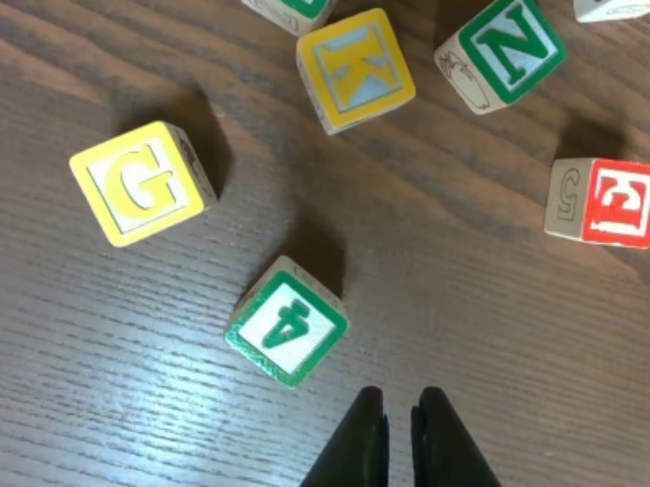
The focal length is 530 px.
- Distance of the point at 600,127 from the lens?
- Somewhere near 0.202 m.
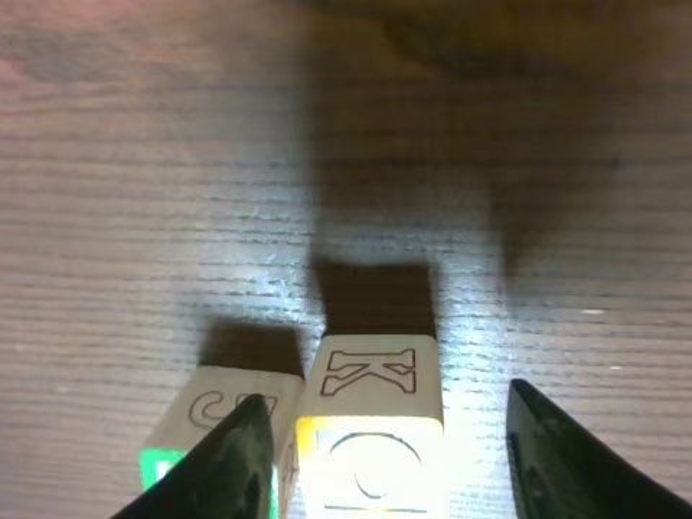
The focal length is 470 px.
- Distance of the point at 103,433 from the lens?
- Somewhere near 0.144 m.
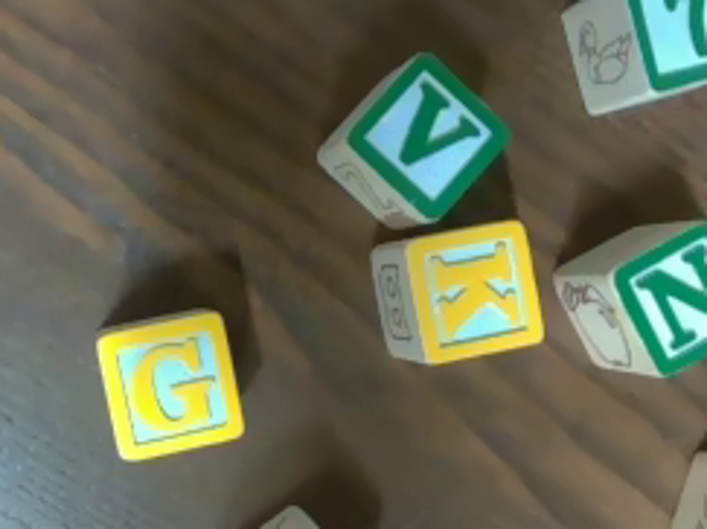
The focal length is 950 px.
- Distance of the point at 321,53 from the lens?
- Somewhere near 0.258 m.
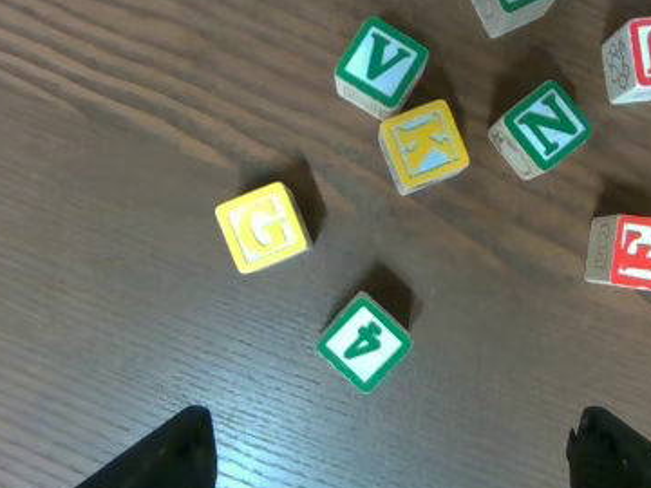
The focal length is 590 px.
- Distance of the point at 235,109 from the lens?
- Somewhere near 0.277 m.
